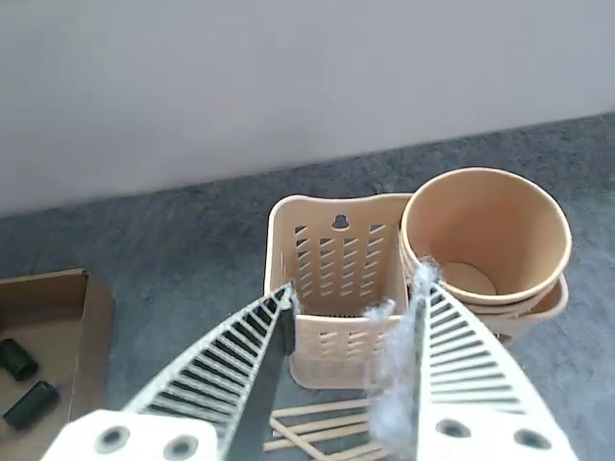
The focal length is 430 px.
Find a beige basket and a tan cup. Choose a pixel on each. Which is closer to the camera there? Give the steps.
Beige basket: at (336, 247), depth ~ 28.7 cm
Tan cup: at (496, 232), depth ~ 25.5 cm
Depths: 25.5 < 28.7
Closer to the camera: tan cup
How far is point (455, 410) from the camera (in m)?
0.078
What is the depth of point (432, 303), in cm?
11.6
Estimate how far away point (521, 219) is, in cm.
23.5
